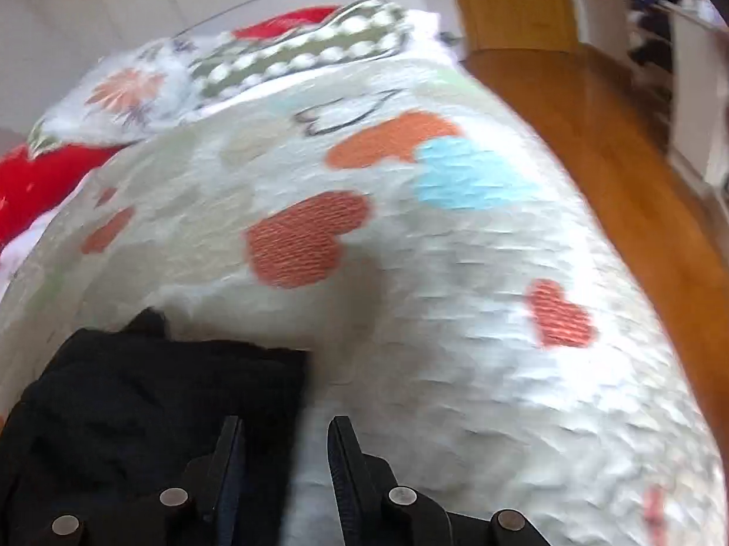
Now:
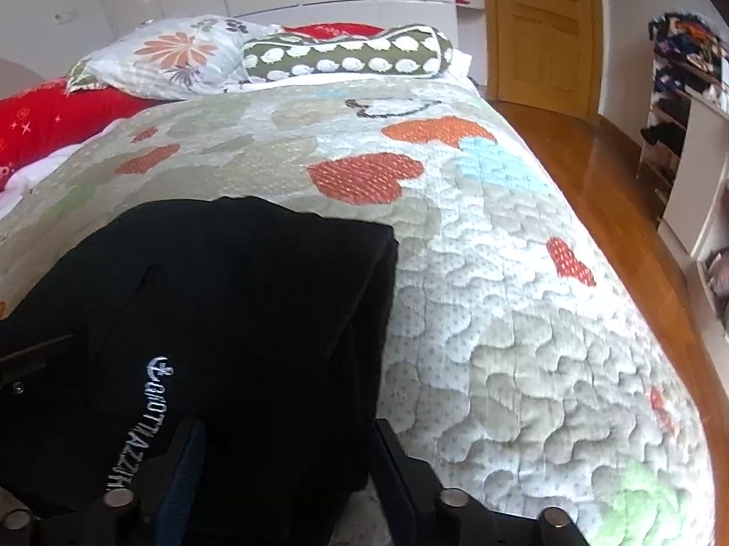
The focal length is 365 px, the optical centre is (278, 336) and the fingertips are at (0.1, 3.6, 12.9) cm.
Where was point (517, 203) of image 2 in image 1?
[490, 233]
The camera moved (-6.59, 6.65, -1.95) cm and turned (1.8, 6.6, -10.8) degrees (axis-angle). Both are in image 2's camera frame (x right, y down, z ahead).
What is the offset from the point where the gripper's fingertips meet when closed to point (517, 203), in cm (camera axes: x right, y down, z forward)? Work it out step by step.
Same point in image 1: (490, 233)
Lens distortion: too large to triangulate
Depth by eye ≈ 21.4 cm
Right of the camera ≈ 17.6 cm
Down from the camera ≈ -9.9 cm
Offset = (right, down, depth) - fingertips = (17.6, -9.9, 21.4) - (0.1, 3.6, 12.9) = (17.5, -13.5, 8.5) cm
Between the fingers? no
